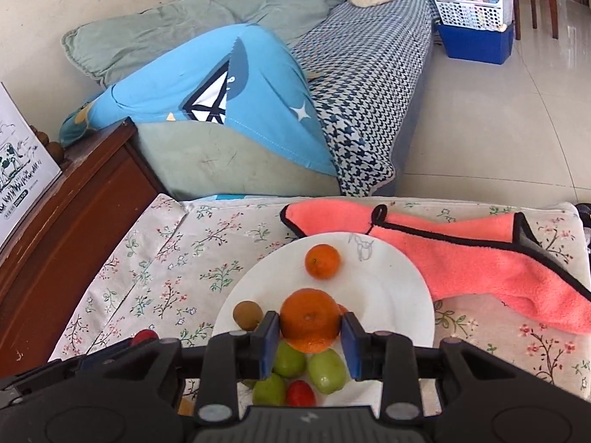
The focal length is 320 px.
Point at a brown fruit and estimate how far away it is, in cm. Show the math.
Location: (247, 315)
Endpoints: (237, 325), (258, 304)
Span in pixels = sqrt((258 - 237)^2 + (325 - 304)^2) = 30 px
Real span: about 2.7 cm
Depth = focal length * real span / span in pixels = 320 * 2.7 / 30 = 28.8 cm
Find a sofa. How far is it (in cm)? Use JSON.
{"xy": [356, 64], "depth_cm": 59.5}
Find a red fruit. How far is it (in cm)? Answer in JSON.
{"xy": [300, 394], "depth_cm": 21.7}
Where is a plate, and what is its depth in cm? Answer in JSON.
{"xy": [398, 282], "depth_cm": 25.9}
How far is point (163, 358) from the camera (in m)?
0.076
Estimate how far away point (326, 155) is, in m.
0.397
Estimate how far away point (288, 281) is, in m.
0.312
